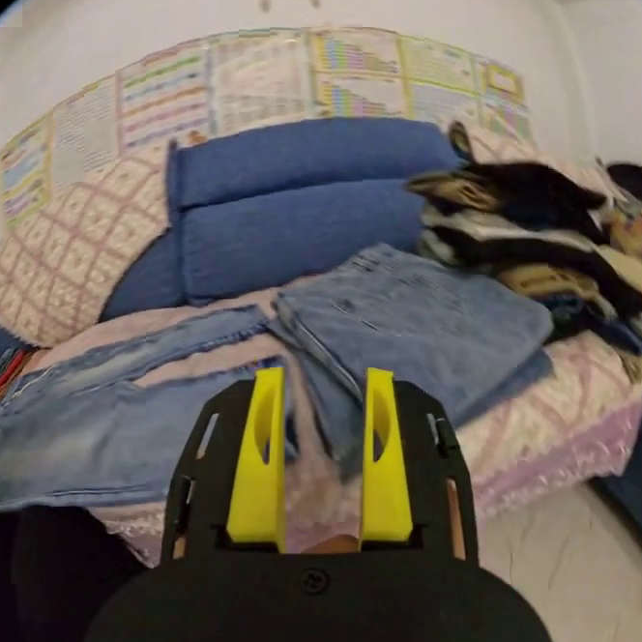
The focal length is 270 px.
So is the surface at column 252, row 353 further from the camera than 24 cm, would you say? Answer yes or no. Yes
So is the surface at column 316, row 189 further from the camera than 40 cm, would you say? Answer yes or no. Yes
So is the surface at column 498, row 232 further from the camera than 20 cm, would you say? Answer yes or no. Yes
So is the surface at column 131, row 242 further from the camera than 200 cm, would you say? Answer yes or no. No
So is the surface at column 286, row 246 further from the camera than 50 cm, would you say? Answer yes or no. Yes
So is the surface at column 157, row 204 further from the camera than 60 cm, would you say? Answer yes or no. Yes
